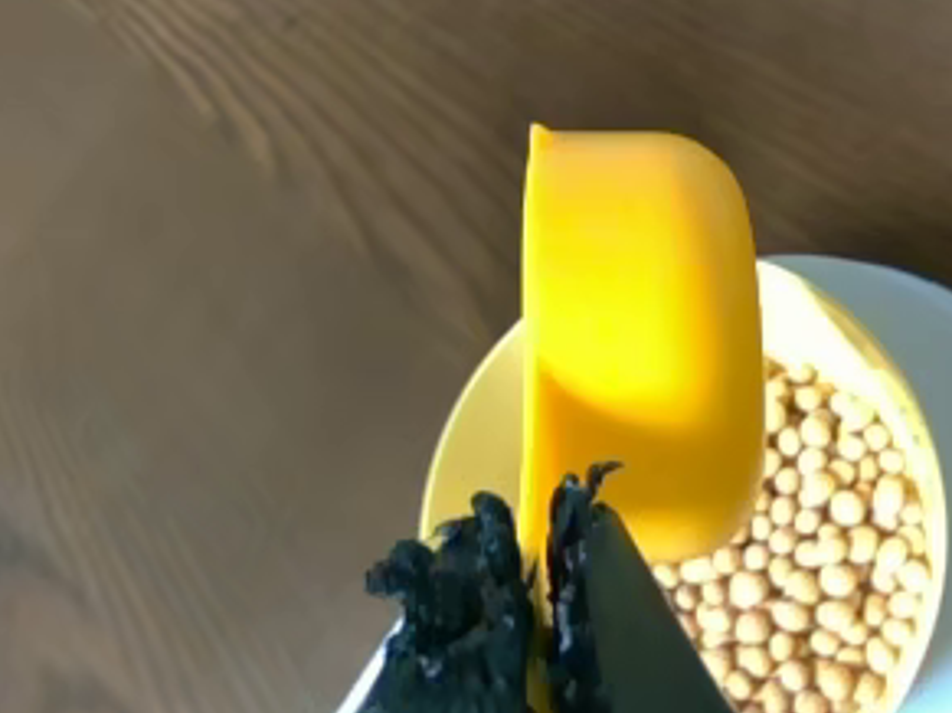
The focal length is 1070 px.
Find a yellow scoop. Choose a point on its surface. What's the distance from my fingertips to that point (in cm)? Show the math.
Where the fingertips would meet: at (501, 609), depth ≈ 9.5 cm
Yellow scoop: at (639, 309), depth ≈ 12.9 cm
Ahead = object depth - fingertip depth = 12.9 - 9.5 = 3.4 cm
Right of the fingertips ≈ 1.7 cm
Down from the fingertips ≈ -2.4 cm
Straight-line distance = √(ahead² + right² + down²) = √(3.4² + 1.7² + (-2.4)²) = 4.5 cm
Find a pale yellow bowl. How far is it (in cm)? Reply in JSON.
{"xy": [816, 338], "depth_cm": 23.9}
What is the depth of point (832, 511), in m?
0.239
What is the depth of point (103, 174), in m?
0.546
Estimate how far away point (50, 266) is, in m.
0.538
